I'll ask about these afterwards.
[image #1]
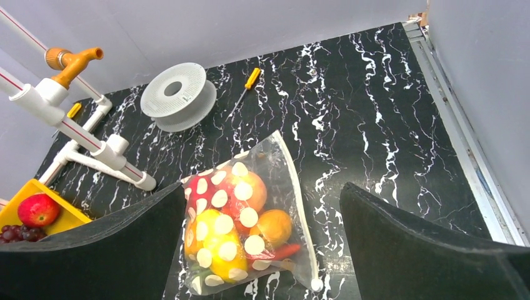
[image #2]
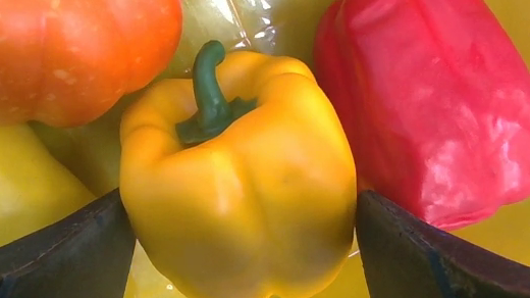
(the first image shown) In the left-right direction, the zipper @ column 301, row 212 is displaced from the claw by 0.061 m to the right.
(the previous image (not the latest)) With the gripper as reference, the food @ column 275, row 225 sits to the right.
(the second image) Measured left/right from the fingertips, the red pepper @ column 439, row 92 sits 0.057 m to the right.
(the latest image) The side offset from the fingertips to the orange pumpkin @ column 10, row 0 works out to 0.050 m to the left.
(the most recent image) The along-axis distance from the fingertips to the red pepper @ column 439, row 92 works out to 0.013 m.
